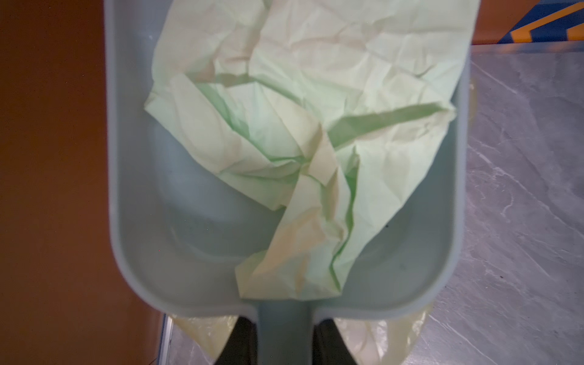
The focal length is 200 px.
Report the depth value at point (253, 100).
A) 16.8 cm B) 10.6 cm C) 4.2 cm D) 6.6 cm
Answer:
D
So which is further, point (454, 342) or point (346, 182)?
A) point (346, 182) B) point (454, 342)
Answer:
B
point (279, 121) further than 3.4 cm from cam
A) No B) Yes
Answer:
B
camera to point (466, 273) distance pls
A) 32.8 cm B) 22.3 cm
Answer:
A
